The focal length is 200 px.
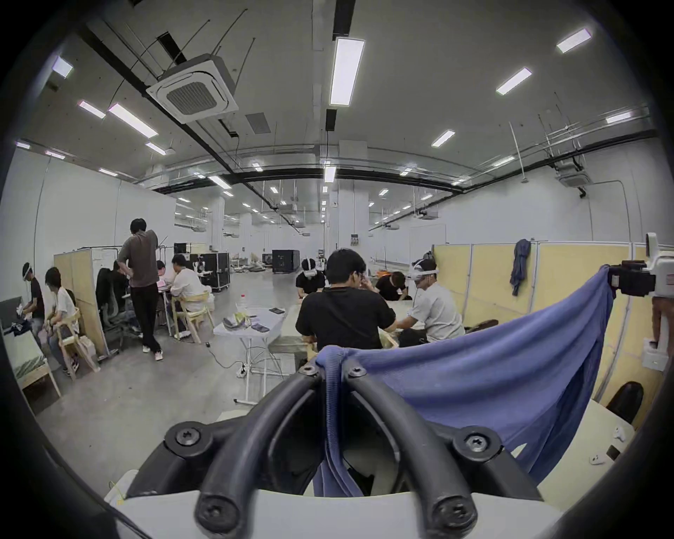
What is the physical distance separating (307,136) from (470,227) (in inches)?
275.43

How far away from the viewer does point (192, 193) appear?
5.85 meters

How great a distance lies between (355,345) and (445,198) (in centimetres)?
847.0

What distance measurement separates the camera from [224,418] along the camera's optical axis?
66.9 cm

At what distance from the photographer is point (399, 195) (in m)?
7.69

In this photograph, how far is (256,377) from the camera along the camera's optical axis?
1725 mm

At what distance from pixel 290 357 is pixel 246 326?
2.321ft

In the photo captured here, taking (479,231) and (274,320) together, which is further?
(479,231)

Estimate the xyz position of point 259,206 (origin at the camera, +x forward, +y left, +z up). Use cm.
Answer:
(728.7, 310.1, 256.1)

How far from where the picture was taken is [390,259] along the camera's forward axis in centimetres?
773.9

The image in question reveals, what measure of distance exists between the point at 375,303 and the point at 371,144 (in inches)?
281.43

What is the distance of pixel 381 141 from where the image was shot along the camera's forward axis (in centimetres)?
602.6

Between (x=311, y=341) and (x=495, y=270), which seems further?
(x=495, y=270)

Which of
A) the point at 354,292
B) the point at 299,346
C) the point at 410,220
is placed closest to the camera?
the point at 354,292

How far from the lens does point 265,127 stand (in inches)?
194.60

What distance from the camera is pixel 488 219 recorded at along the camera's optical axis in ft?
18.93

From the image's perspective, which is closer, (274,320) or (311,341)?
(311,341)

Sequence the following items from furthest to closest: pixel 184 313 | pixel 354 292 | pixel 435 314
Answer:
1. pixel 184 313
2. pixel 435 314
3. pixel 354 292

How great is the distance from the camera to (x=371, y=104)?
408.1 centimetres

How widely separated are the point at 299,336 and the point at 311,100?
534.3 centimetres

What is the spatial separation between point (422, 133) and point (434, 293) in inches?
248.80

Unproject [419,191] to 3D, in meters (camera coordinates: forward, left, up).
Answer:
(7.626, -3.498, 3.357)

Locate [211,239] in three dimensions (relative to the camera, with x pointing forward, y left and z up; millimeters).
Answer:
(6504, 4730, 1184)
